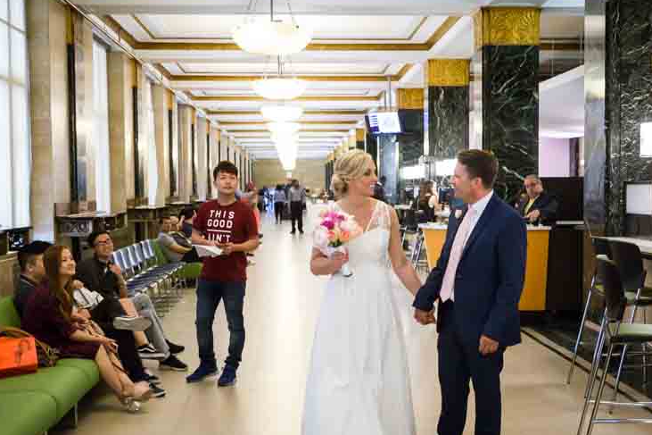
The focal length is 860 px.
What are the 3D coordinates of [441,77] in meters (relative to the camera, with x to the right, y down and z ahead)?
(2.23, -2.69, 16.55)

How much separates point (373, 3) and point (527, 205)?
3.64 metres

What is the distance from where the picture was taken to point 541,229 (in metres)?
8.55

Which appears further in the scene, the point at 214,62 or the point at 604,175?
the point at 214,62

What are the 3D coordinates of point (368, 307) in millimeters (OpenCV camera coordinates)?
(197, 414, 3937)

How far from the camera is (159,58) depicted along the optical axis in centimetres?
1621

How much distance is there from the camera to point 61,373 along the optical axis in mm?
4749

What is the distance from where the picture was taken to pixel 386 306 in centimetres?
397

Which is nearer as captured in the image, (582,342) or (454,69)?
(582,342)

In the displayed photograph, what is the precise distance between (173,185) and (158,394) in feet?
51.1

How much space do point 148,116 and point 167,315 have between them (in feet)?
31.9

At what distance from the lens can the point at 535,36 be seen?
1173cm

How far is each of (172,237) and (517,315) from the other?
777 cm

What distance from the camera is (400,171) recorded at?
21.8 metres

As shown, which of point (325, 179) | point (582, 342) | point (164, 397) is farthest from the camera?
point (325, 179)

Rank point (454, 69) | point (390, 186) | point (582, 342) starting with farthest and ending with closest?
1. point (390, 186)
2. point (454, 69)
3. point (582, 342)

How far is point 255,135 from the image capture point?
38305 mm

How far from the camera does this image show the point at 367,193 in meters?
4.09

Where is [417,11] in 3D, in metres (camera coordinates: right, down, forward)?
(1.26, -2.81, 11.81)

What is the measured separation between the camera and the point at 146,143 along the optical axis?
1755 centimetres

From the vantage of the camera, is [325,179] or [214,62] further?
[325,179]

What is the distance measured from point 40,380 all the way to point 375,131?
16097mm

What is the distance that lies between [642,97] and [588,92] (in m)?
0.63
